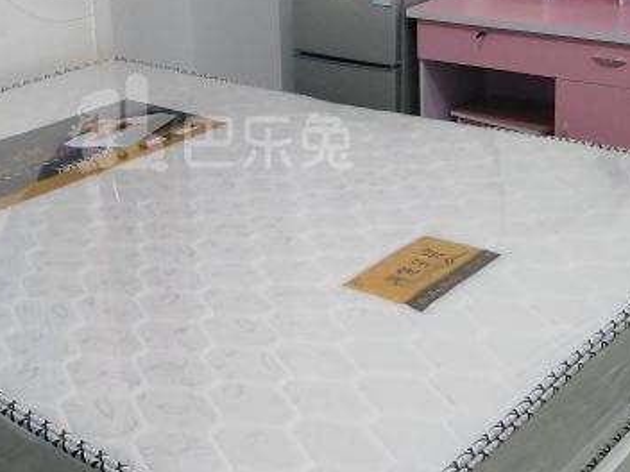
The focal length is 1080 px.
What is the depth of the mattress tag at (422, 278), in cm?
185.2
